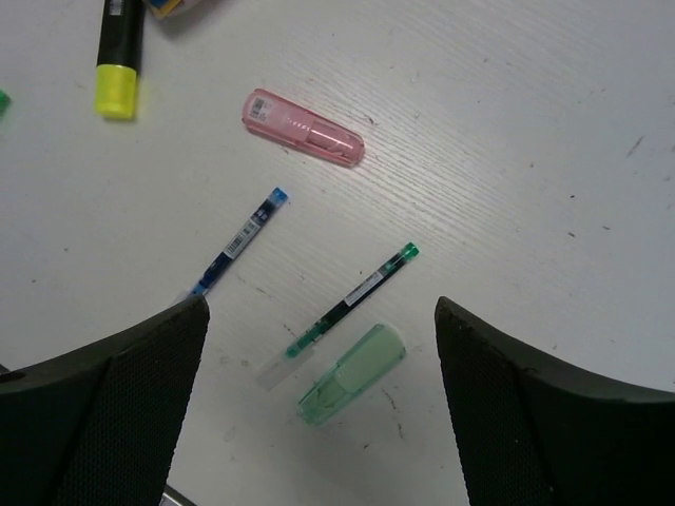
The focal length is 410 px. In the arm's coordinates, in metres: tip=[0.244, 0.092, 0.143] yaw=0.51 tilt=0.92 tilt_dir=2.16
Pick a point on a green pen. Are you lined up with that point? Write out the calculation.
Green pen: at (348, 300)
Where the gripper would land if lowered vertically: (347, 288)
Gap right in the image ≈ 0.001 m
Gap up in the image ≈ -0.008 m
Image right, in the arm's axes = (cos(yaw), sin(yaw)) = (cos(0.51), sin(0.51)) = (0.873, 0.488)
Image up, in the arm's axes = (-sin(yaw), cos(yaw)) = (-0.488, 0.873)
Move = gap right * image right + gap up * image up = 0.001 * (0.873, 0.488) + (-0.008) * (-0.488, 0.873) = (0.005, -0.006) m
Target = tip + move = (0.244, 0.092) + (0.005, -0.006) = (0.249, 0.086) m
Length of the move = sqrt(0.005^2 + (-0.006)^2) = 0.008 m
Lined up (within 0.02 m)? 0.008 < 0.02, so yes
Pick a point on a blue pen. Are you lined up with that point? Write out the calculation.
Blue pen: at (237, 242)
Where the gripper would land if lowered vertically: (347, 288)
Gap right in the image ≈ -0.074 m
Gap up in the image ≈ 0.031 m
Image right, in the arm's axes = (cos(yaw), sin(yaw)) = (cos(0.51), sin(0.51)) = (0.873, 0.488)
Image up, in the arm's axes = (-sin(yaw), cos(yaw)) = (-0.488, 0.873)
Move = gap right * image right + gap up * image up = -0.074 * (0.873, 0.488) + 0.031 * (-0.488, 0.873) = (-0.080, -0.009) m
Target = tip + move = (0.244, 0.092) + (-0.080, -0.009) = (0.164, 0.083) m
Length of the move = sqrt((-0.080)^2 + (-0.009)^2) = 0.081 m
Lined up (within 0.02 m)? 0.081 >= 0.02, so no
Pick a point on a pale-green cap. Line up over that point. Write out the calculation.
Pale-green cap: at (350, 373)
Where the gripper would land if lowered vertically: (347, 288)
Gap right in the image ≈ 0.004 m
Gap up in the image ≈ -0.055 m
Image right, in the arm's axes = (cos(yaw), sin(yaw)) = (cos(0.51), sin(0.51)) = (0.873, 0.488)
Image up, in the arm's axes = (-sin(yaw), cos(yaw)) = (-0.488, 0.873)
Move = gap right * image right + gap up * image up = 0.004 * (0.873, 0.488) + (-0.055) * (-0.488, 0.873) = (0.030, -0.046) m
Target = tip + move = (0.244, 0.092) + (0.030, -0.046) = (0.274, 0.046) m
Length of the move = sqrt(0.030^2 + (-0.046)^2) = 0.055 m
Lined up before moving (within 0.02 m)? 0.055 >= 0.02, so no
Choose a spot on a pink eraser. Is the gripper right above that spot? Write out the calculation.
Pink eraser: at (303, 127)
Where the gripper would land if lowered vertically: (347, 288)
Gap right in the image ≈ -0.029 m
Gap up in the image ≈ 0.108 m
Image right, in the arm's axes = (cos(yaw), sin(yaw)) = (cos(0.51), sin(0.51)) = (0.873, 0.488)
Image up, in the arm's axes = (-sin(yaw), cos(yaw)) = (-0.488, 0.873)
Move = gap right * image right + gap up * image up = -0.029 * (0.873, 0.488) + 0.108 * (-0.488, 0.873) = (-0.078, 0.080) m
Target = tip + move = (0.244, 0.092) + (-0.078, 0.080) = (0.166, 0.172) m
Length of the move = sqrt((-0.078)^2 + 0.080^2) = 0.112 m
Lined up (within 0.02 m)? 0.112 >= 0.02, so no
